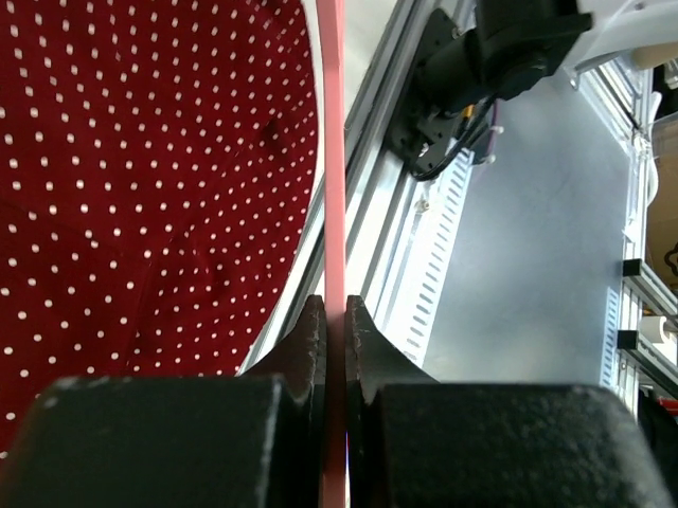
Between the pink bar at (333,159) and the point at (486,128), what's the distance? Measure in centimetres. Leave out the unit.

40.0

How far does the camera sit from the pink bar at (333,159)? Measure in centimetres. Leave out the unit.

14.2

What's the distance to the skirt at (148,180) from the camera position? Measure in centimetres. Leave out the unit.

23.6

At what distance from the camera does the point at (488,259) appear? Measure in centimetres. Leave out the unit.

45.6

